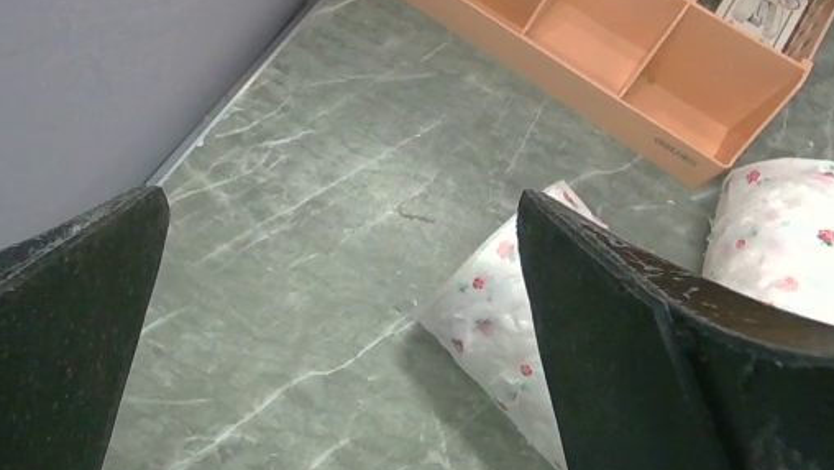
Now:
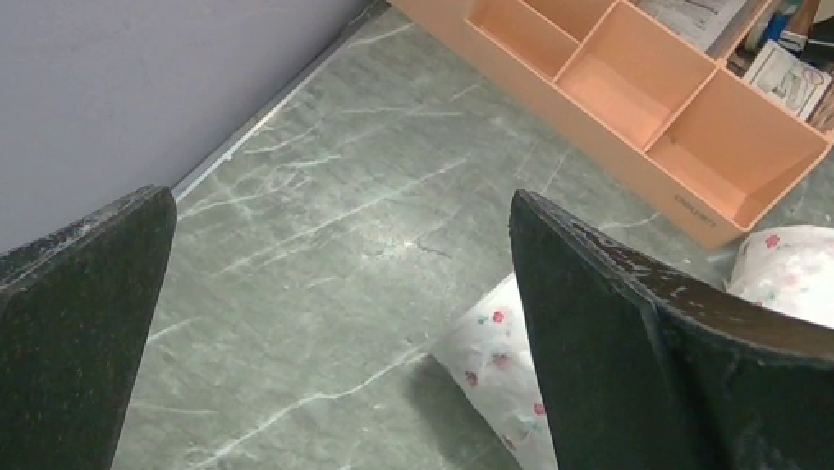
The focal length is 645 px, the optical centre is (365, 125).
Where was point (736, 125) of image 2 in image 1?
[711, 61]
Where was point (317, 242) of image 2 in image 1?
[297, 220]
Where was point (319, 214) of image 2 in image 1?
[297, 192]
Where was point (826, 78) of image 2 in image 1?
[802, 1]
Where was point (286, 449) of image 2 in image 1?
[284, 428]
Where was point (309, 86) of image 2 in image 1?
[275, 61]
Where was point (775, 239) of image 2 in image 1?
[756, 174]
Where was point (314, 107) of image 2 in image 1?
[282, 83]
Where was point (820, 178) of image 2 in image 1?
[801, 103]
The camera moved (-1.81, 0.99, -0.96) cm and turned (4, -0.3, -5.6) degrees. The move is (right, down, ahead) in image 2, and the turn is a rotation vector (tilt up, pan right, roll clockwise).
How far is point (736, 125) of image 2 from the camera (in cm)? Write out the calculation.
Same point in image 1: (711, 61)
Lens distortion: small
Without the rotation = (711, 61) rotated by (-4, 0.3, 5.6) degrees = (717, 140)
Parallax in x = 717 − 736 = -19 px
Pixels from centre = 717 − 365 = 352 px
Depth = (focal length × move right − pixels from centre × move ahead) ÷ parallax = (645 × (-1.81) − 352 × (-0.96)) ÷ (-19) = (-1167.45 − (-337.92)) ÷ (-19) = -829.53 ÷ (-19) = 43.7 cm
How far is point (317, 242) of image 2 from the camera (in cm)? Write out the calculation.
Same point in image 1: (297, 220)
Lens distortion: small
Without the rotation = (297, 220) rotated by (-4, 0.3, 5.6) degrees = (288, 259)
Parallax in x = 288 − 317 = -29 px
Pixels from centre = 288 − 365 = -77 px
Depth = (focal length × move right − pixels from centre × move ahead) ÷ parallax = (645 × (-1.81) − (-77) × (-0.96)) ÷ (-29) = (-1167.45 − 73.92) ÷ (-29) = -1241.37 ÷ (-29) = 42.8 cm
